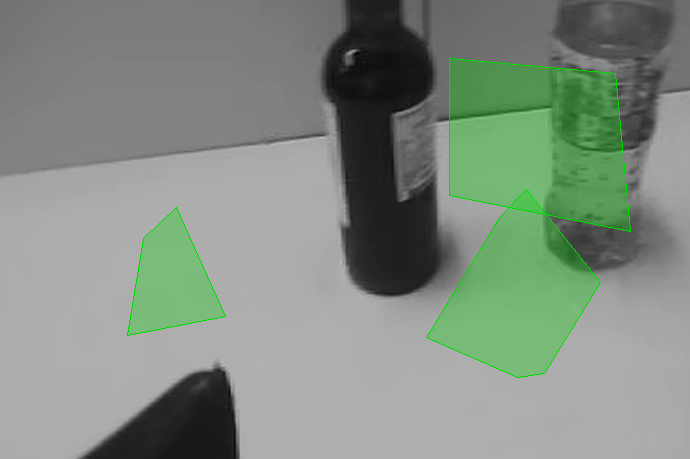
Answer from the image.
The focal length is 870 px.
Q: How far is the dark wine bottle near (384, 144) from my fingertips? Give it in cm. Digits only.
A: 34.5
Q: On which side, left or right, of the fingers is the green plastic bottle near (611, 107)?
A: right
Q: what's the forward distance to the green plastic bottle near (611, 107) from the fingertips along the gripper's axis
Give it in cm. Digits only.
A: 35.9
